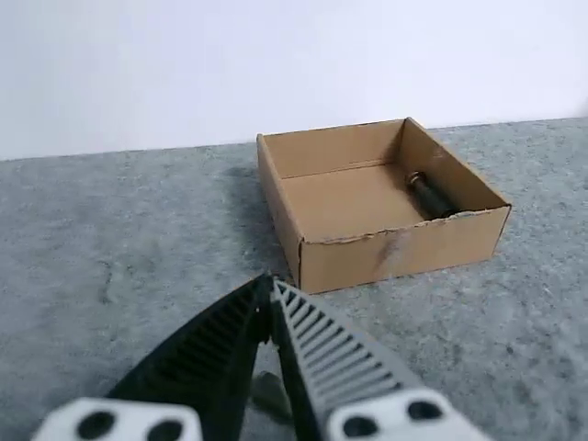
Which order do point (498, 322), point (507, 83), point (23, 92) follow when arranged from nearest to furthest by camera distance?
1. point (498, 322)
2. point (23, 92)
3. point (507, 83)

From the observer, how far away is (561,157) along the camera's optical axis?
0.429m

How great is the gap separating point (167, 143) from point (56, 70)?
121 millimetres

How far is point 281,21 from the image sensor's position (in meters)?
0.397

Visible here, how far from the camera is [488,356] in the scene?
242 mm

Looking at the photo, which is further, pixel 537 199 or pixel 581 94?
pixel 581 94

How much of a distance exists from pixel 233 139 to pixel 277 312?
1.213 feet

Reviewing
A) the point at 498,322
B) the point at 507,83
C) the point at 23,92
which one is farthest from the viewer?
the point at 507,83

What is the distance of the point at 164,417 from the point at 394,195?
32.4 cm

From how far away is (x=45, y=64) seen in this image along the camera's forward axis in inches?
15.41

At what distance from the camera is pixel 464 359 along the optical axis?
24.0 centimetres

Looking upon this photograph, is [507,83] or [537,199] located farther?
[507,83]

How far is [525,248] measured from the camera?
1.039 ft

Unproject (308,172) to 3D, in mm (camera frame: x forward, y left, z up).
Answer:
(396, -13, 46)

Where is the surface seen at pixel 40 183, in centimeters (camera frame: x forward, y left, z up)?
(39.9, 24.3, 3.5)

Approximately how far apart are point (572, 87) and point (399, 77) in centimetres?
21.6

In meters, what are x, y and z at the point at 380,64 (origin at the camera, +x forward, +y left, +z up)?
(0.435, -0.090, 0.163)

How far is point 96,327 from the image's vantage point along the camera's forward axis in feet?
0.860

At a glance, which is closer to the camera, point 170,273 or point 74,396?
point 74,396

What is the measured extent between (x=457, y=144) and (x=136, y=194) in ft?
1.097

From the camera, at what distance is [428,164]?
0.366 metres

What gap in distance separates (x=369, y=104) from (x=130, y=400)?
428 mm

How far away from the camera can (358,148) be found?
1.292 ft
